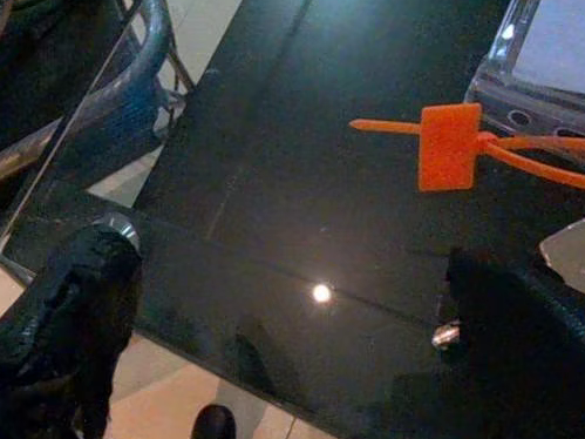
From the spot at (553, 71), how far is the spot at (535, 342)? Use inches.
3.1 inches
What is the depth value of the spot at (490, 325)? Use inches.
3.4 inches
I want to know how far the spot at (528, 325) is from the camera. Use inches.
3.0 inches
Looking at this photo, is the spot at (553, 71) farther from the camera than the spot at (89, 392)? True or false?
true
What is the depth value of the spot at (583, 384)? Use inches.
2.6 inches
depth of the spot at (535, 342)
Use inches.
3.0 inches
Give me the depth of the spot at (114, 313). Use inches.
3.2 inches
